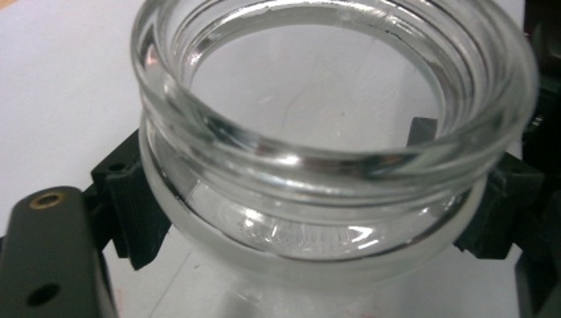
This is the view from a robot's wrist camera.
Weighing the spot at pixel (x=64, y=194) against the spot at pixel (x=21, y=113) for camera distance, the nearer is the spot at pixel (x=64, y=194).
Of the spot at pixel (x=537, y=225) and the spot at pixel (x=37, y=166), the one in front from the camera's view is the spot at pixel (x=537, y=225).
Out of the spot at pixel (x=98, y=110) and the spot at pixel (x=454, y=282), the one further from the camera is the spot at pixel (x=98, y=110).
